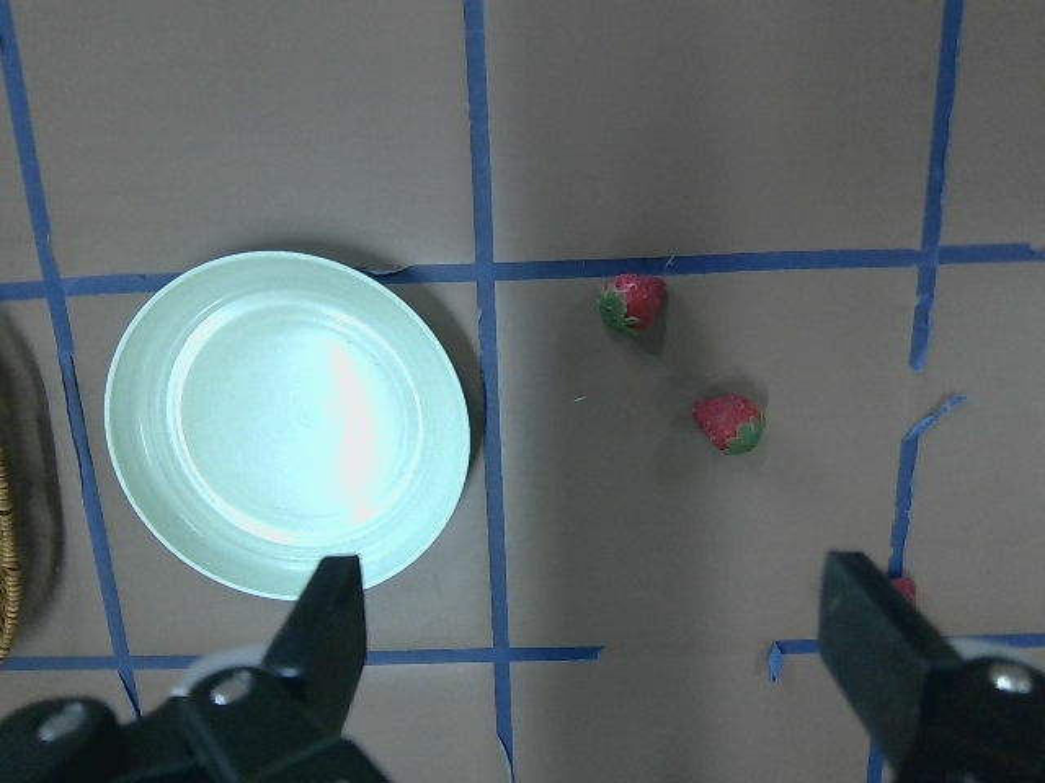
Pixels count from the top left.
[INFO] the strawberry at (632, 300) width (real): 3.1 cm
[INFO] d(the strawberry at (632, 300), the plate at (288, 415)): 20.1 cm
